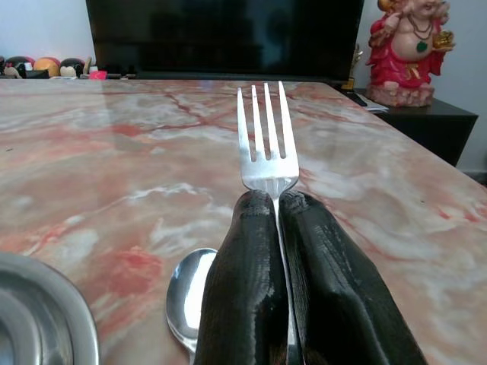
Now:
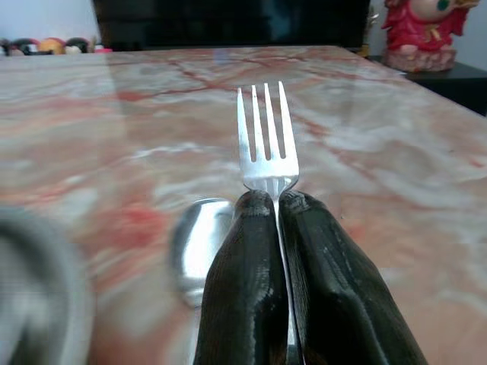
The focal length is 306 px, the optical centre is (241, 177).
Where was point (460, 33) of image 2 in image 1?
[438, 73]
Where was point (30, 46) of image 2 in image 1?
[25, 64]
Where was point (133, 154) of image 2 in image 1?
[131, 194]
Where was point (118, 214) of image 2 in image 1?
[118, 258]
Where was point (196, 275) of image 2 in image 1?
[194, 326]
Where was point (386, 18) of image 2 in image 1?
[370, 56]
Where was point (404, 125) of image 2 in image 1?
[383, 172]
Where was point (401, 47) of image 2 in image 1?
[384, 83]
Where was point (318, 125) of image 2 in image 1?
[305, 170]
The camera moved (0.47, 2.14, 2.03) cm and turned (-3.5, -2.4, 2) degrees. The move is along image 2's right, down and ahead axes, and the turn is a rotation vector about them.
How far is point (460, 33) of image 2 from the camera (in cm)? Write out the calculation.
Match in image 1: (438, 73)
Lens distortion: small
Without the rotation = (438, 73) rotated by (3.5, 2.4, -2) degrees = (457, 41)
Disparity in y = 41 - 33 = 8 px, too small to triangulate
Depth ~ 114.9 cm
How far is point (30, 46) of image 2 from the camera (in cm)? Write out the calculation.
Match in image 1: (25, 64)
Lens distortion: small
Without the rotation = (25, 64) rotated by (3.5, 2.4, -2) degrees = (35, 53)
Disparity in y = 53 - 46 = 7 px, too small to triangulate
Depth ~ 122.8 cm
